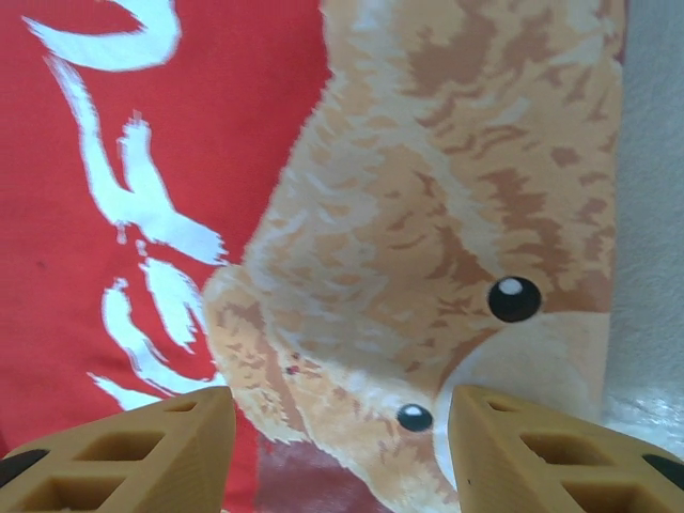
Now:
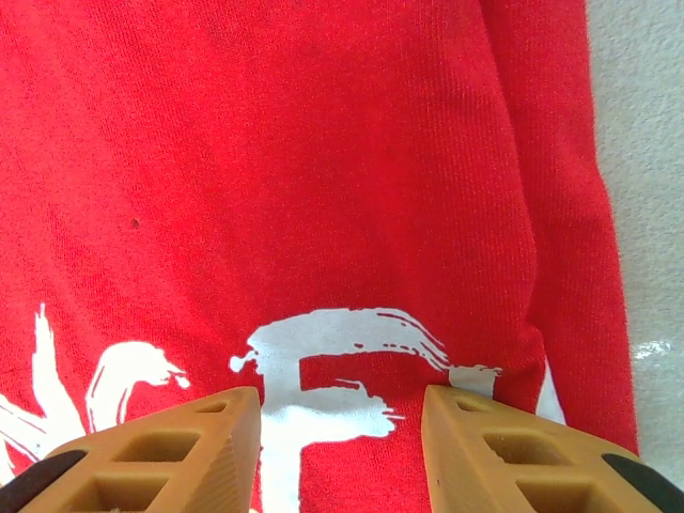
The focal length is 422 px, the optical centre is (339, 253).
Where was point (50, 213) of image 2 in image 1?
out of view
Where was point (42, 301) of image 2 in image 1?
out of view
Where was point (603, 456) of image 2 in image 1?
on the gripper
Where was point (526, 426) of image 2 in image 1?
on the gripper
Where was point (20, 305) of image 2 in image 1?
out of view
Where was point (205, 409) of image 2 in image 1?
on the gripper
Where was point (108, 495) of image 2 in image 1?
on the gripper
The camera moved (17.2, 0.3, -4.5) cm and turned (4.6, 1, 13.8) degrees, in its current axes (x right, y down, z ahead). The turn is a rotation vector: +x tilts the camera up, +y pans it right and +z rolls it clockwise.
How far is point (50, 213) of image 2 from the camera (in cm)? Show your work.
Match in image 1: out of view, so can't triangulate
Estimated depth ≈ 10.7 cm
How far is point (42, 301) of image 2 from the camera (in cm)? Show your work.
Match in image 1: out of view, so can't triangulate
Estimated depth ≈ 11.5 cm
